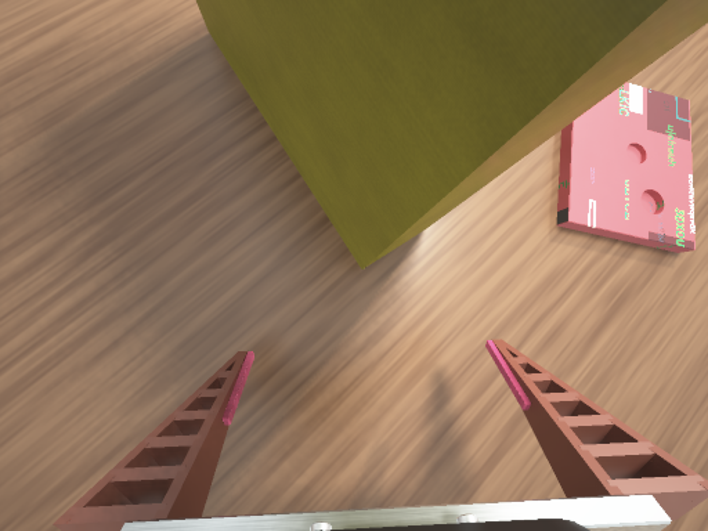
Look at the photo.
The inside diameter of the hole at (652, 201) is 19mm.
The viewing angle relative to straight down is 11 deg.
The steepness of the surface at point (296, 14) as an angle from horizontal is 90 deg.
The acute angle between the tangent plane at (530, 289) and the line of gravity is 90 deg.
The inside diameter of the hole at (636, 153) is 17mm.
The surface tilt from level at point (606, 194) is 0 deg.
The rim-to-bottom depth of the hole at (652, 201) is 5mm.
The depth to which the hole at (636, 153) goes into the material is 3mm.
